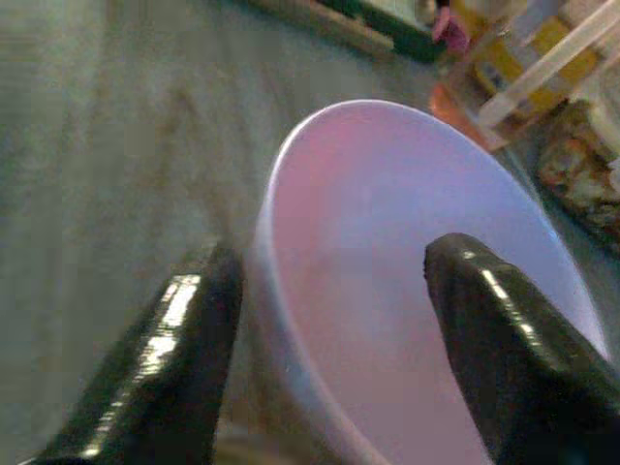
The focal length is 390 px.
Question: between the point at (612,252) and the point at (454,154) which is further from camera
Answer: The point at (612,252)

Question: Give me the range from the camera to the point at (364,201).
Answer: 16.4cm

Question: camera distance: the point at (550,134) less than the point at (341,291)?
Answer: No

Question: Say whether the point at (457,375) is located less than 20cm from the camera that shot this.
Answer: Yes

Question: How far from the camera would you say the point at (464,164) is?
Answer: 16.8cm

